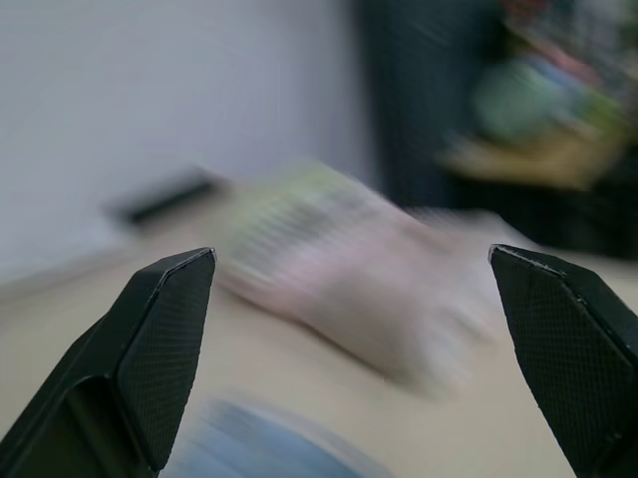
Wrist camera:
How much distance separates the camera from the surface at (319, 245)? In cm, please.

33.1 cm

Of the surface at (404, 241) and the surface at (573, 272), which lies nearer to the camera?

The surface at (573, 272)

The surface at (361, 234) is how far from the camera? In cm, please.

33.2 cm

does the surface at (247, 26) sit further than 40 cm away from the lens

Yes

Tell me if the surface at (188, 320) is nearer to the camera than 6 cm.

No

